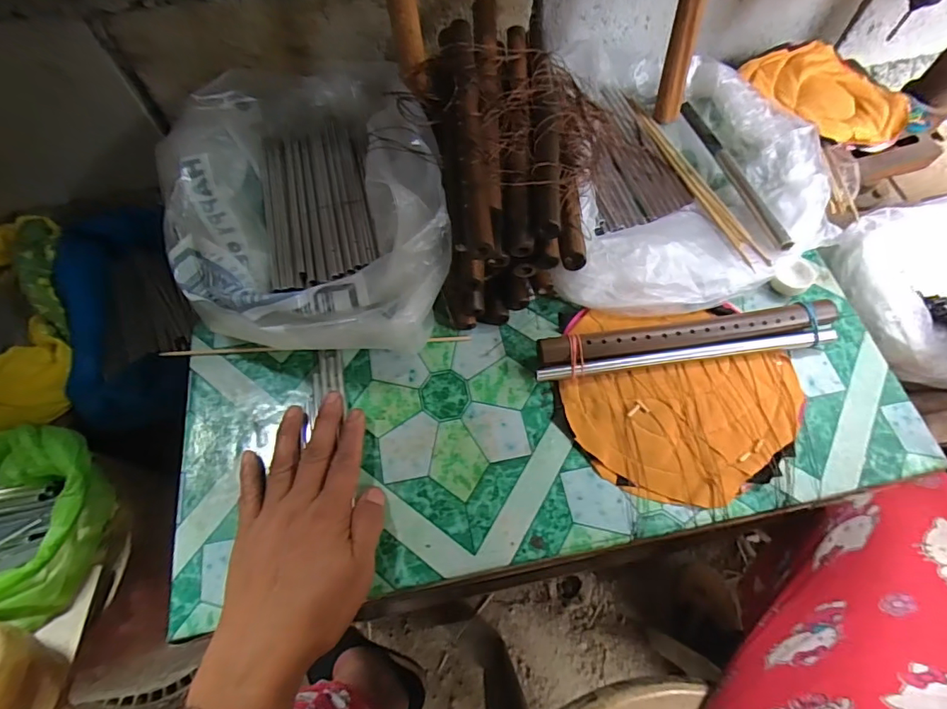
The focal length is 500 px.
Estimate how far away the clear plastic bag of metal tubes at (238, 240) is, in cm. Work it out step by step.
Endpoints: (164, 211), (447, 211)
Actual size ≈ 23.8 cm
Size in the image = 447 - 164 = 283 px
Distance = focal length · actual size / size in the image = 500 · 23.8 / 283 = 42.0 cm
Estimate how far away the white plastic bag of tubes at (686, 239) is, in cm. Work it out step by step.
Endpoints: (752, 88), (573, 303)
Actual size ≈ 25.0 cm
Size in the image = √((752 - 573)² + (303 - 88)²) = 280 px
Distance = focal length · actual size / size in the image = 500 · 25.0 / 280 = 44.6 cm
